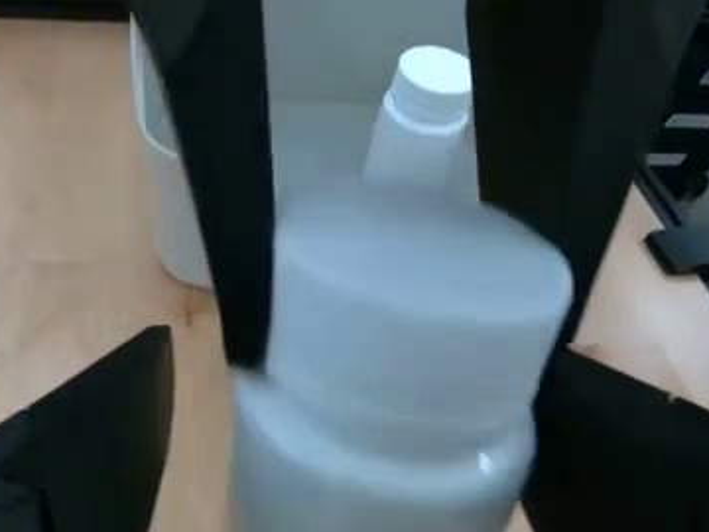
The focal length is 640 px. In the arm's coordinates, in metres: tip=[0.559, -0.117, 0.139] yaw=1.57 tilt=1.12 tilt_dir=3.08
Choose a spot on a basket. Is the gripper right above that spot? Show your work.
Basket: at (316, 89)
Where the gripper would land: below the picture
Error right in the picture ≈ 0.033 m
Error up in the picture ≈ 0.240 m
Picture right, in the arm's axes = (cos(yaw), sin(yaw)) = (cos(1.57), sin(1.57)) = (0.001, 1.000)
Picture up, in the arm's axes = (-sin(yaw), cos(yaw)) = (-1.000, 0.001)
Move = error right * picture right + error up * picture up = 0.033 * (0.001, 1.000) + 0.240 * (-1.000, 0.001) = (-0.240, 0.033) m
Target = tip + move = (0.559, -0.117) + (-0.240, 0.033) = (0.319, -0.084) m
Length of the move = sqrt((-0.240)^2 + 0.033^2) = 0.242 m
Lined up (within 0.02 m)? 0.242 >= 0.02, so no
